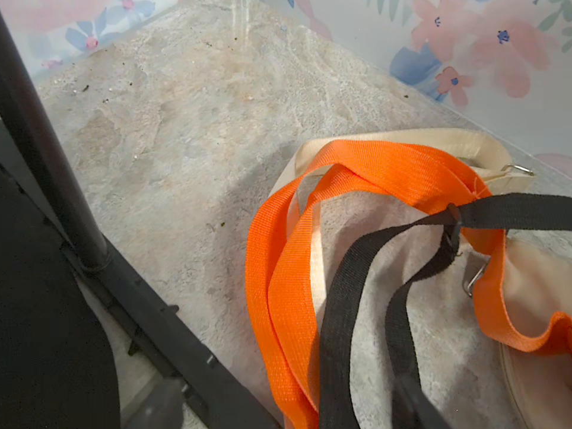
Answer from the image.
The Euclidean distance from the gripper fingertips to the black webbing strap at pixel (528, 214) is 21.2cm.
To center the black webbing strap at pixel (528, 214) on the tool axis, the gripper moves 14.8cm to the right and 4.7cm down.
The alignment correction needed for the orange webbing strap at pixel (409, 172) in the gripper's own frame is 8.7cm to the right and 4.5cm down.
